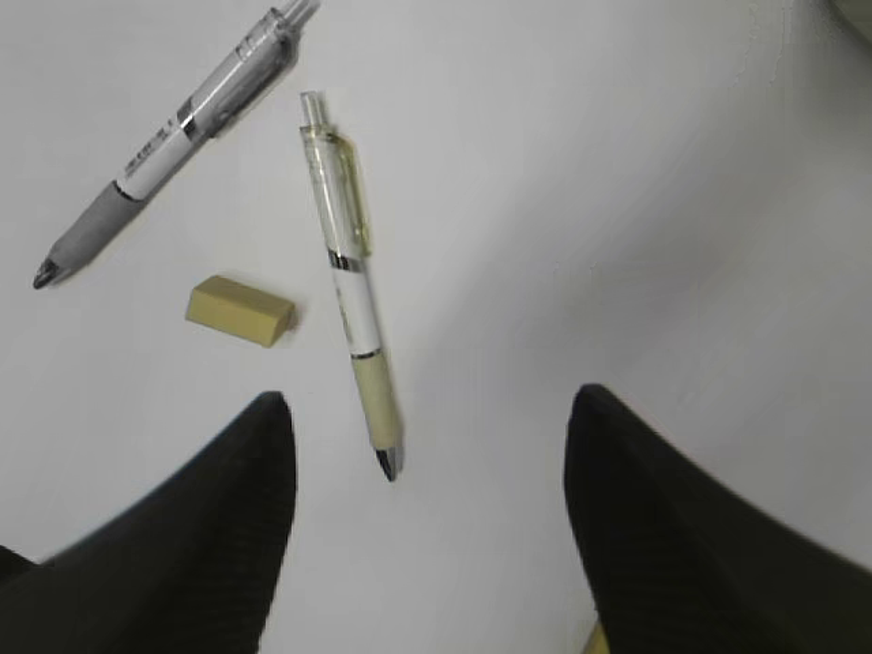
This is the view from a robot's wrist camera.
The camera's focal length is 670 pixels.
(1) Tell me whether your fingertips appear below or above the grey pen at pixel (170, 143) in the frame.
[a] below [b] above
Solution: [a] below
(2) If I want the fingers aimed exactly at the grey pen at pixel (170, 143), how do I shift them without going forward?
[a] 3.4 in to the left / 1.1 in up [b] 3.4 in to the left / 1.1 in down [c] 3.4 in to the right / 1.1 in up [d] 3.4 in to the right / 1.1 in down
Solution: [a] 3.4 in to the left / 1.1 in up
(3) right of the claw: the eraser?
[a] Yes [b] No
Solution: [b] No
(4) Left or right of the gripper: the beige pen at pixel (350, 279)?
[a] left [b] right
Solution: [a] left
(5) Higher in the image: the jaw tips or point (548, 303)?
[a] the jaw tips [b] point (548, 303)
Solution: [b] point (548, 303)
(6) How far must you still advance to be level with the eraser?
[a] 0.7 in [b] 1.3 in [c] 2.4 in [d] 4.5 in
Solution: [d] 4.5 in
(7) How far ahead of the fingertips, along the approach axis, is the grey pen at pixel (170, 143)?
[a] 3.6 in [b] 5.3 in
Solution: [b] 5.3 in
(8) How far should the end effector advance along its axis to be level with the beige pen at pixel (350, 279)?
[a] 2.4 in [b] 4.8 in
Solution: [b] 4.8 in
